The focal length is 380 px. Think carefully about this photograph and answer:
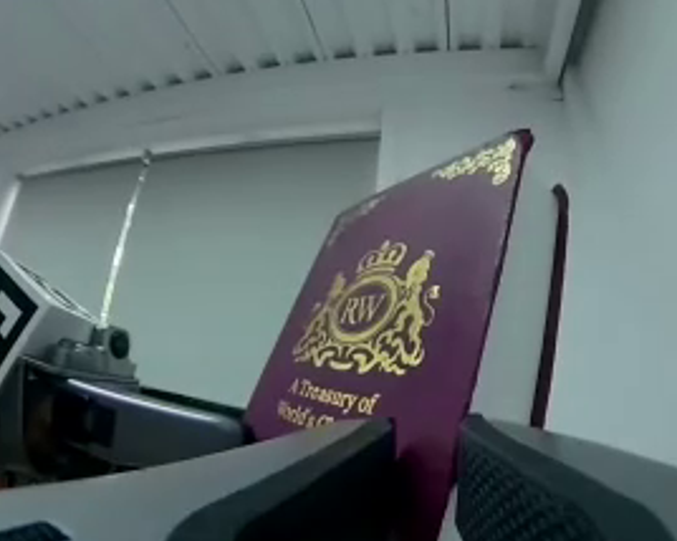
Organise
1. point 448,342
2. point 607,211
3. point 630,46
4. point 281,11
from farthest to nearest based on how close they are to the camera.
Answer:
1. point 281,11
2. point 607,211
3. point 630,46
4. point 448,342

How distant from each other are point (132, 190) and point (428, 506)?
110.40 inches

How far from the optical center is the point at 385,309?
148mm

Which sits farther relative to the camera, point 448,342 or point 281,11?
point 281,11

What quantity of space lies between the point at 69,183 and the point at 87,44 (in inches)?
44.48

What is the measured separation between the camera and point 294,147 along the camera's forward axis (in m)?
2.165

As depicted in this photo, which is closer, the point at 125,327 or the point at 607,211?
the point at 607,211

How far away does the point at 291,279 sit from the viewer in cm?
191.3

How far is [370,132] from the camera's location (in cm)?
200.5

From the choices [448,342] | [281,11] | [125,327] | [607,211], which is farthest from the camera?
[125,327]

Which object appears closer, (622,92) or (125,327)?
(622,92)

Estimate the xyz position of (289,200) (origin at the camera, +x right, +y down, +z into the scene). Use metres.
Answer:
(-0.270, -0.370, 2.060)

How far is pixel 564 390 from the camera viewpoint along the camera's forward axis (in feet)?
4.133

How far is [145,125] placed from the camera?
2.306m

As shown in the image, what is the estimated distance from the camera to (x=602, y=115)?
1299 millimetres

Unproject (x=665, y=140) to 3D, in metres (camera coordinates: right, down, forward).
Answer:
(0.985, -0.389, 0.850)

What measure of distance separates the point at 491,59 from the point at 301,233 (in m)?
1.367

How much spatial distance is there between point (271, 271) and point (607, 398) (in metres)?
1.615

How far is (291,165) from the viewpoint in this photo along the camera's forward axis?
2.134m

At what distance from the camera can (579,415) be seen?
1.215m

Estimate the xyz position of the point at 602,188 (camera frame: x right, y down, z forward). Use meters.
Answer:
(1.128, -0.344, 1.363)

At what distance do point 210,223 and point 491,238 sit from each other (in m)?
2.212

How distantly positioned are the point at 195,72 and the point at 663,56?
2.390m
